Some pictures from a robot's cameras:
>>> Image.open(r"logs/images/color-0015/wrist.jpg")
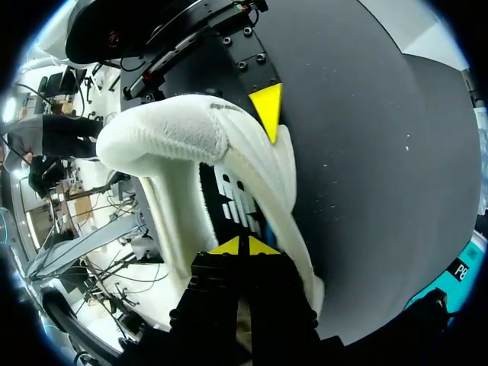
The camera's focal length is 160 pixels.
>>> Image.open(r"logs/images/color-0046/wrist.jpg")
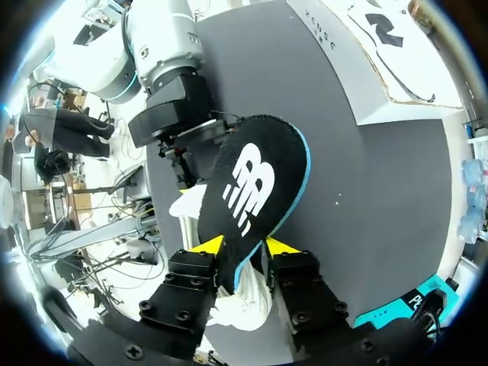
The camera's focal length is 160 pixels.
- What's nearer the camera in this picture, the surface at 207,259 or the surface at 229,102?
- the surface at 207,259
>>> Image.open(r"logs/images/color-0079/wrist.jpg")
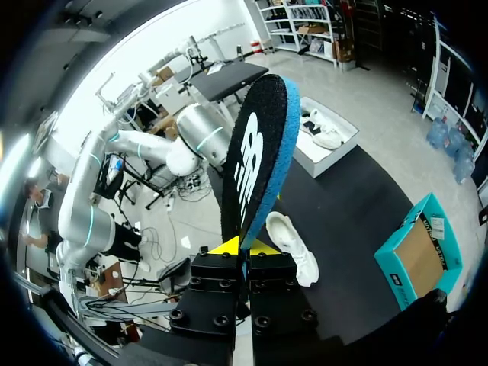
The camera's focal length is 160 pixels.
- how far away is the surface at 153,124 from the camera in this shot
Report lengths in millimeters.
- 3571 millimetres
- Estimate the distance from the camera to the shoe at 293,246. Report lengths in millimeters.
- 444 millimetres
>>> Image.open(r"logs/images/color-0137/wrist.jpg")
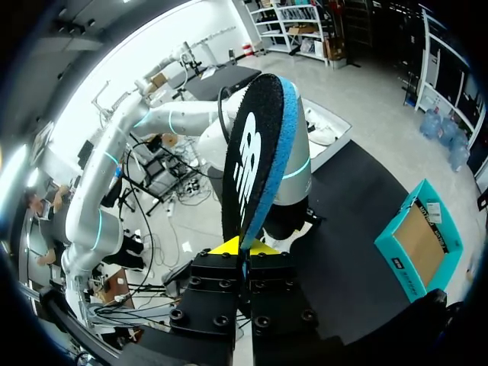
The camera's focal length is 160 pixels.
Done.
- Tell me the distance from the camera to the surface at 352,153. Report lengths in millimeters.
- 629 millimetres
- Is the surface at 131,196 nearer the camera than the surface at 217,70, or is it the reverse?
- the surface at 217,70
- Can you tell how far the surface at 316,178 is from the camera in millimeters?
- 642 millimetres
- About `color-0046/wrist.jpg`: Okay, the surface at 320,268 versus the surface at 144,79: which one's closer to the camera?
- the surface at 144,79
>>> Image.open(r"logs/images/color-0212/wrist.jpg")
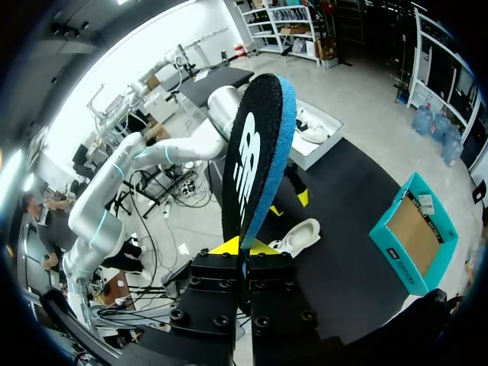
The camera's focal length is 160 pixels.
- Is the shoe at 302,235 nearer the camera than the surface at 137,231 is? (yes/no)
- yes
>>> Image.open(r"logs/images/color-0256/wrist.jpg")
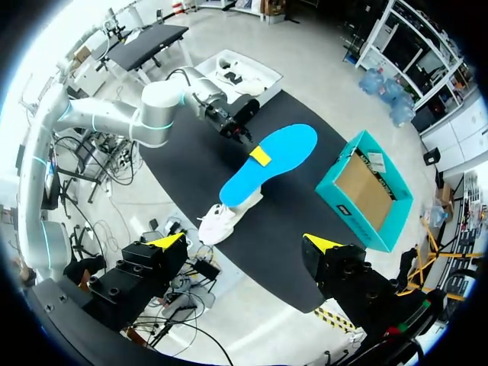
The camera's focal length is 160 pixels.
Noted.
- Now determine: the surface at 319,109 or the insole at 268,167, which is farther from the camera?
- the surface at 319,109
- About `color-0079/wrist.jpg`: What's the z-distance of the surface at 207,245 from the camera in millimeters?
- 1457 millimetres
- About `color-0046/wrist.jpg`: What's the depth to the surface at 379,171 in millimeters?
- 191 millimetres
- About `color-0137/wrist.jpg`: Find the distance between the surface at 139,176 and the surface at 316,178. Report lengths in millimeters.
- 2154 millimetres
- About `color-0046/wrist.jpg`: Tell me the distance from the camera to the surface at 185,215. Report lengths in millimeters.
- 146 millimetres
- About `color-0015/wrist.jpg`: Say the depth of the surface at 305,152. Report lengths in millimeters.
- 129 millimetres
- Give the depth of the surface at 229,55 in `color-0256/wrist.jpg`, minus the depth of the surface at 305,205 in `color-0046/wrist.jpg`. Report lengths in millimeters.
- 452 millimetres
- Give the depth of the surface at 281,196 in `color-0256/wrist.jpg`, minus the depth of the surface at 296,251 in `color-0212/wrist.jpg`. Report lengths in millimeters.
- 120 millimetres
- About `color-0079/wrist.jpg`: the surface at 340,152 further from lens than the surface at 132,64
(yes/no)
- no
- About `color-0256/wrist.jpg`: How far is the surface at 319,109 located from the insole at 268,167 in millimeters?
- 1601 millimetres
